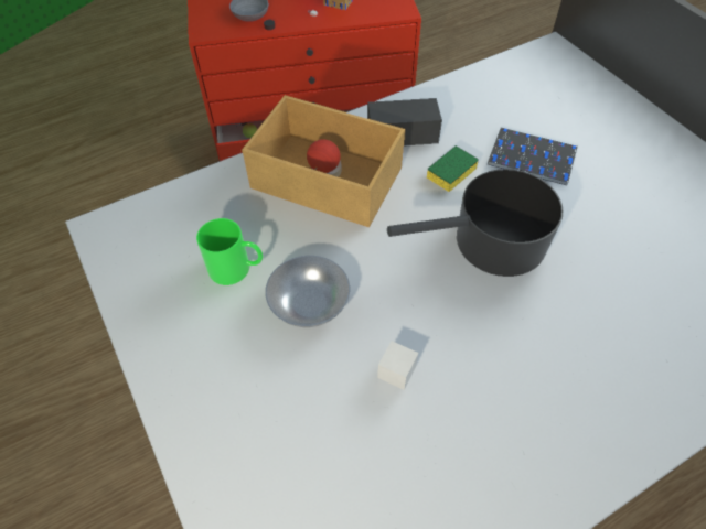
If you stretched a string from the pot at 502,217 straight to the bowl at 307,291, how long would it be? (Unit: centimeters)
47 cm
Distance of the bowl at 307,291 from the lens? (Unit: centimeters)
121 cm
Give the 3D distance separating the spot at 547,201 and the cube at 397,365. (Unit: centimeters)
49 cm
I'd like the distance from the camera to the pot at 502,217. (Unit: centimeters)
132 cm
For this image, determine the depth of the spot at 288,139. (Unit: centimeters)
147 cm
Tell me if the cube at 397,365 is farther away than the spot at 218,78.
no
